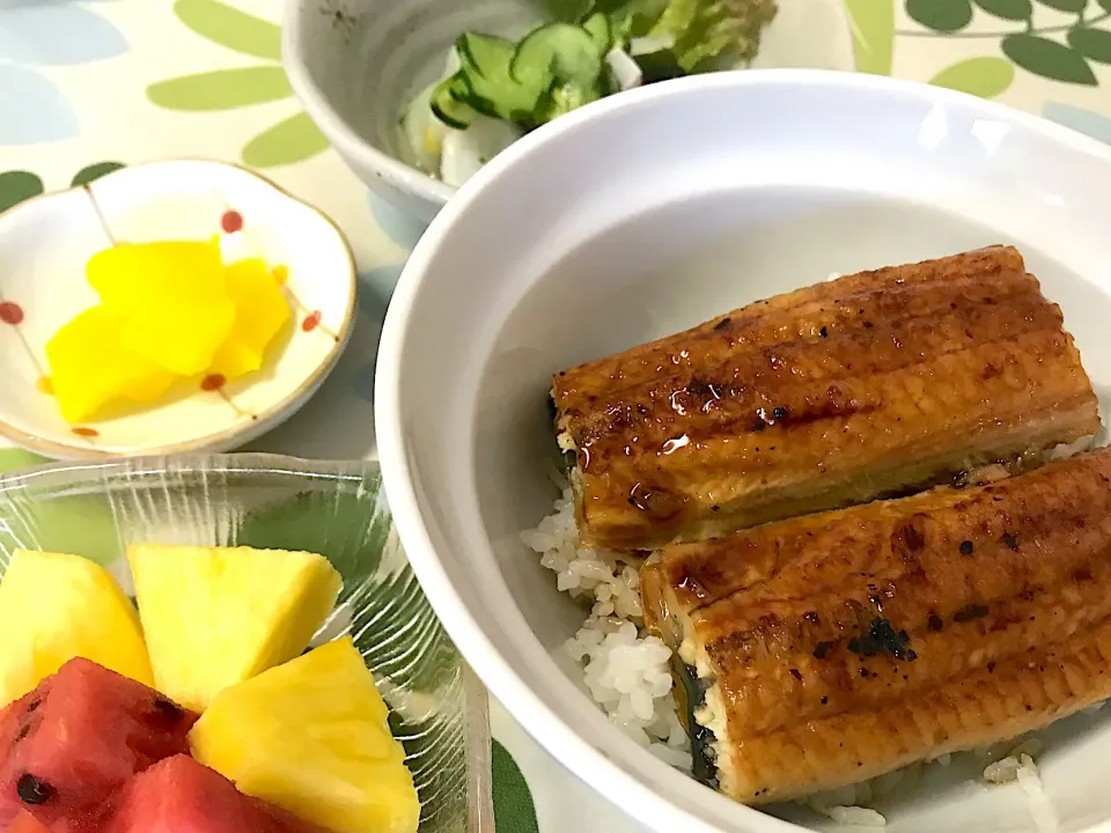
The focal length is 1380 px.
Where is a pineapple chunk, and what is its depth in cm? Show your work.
Pixel: (227, 613)
Endpoints: (144, 629), (338, 588)
Apparent span = √((338 − 144)² + (629 − 588)²) = 198 px
Actual span ≈ 3.9 cm
Depth = focal length × actual span / apparent span = 1380 × 3.9 / 198 = 27.2 cm
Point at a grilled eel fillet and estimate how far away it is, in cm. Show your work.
Pixel: (821, 399)
Endpoints: (575, 464), (1071, 339)
Apparent span = √((1071 − 575)² + (464 − 339)²) = 512 px
Actual span ≈ 10.0 cm
Depth = focal length × actual span / apparent span = 1380 × 10.0 / 512 = 27.0 cm
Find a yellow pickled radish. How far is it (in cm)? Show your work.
Pixel: (167, 300)
Endpoints: (105, 249), (219, 346)
Apparent span = √((219 − 105)² + (346 − 249)²) = 150 px
Actual span ≈ 3.4 cm
Depth = focal length × actual span / apparent span = 1380 × 3.4 / 150 = 31.3 cm
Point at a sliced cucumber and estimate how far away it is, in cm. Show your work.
Pixel: (557, 59)
Endpoints: (509, 63), (602, 53)
Apparent span = √((602 − 509)² + (63 − 53)²) = 94 px
Actual span ≈ 2.3 cm
Depth = focal length × actual span / apparent span = 1380 × 2.3 / 94 = 33.8 cm
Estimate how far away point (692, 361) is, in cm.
27.2
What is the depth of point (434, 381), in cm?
25.8
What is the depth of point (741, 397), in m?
0.267
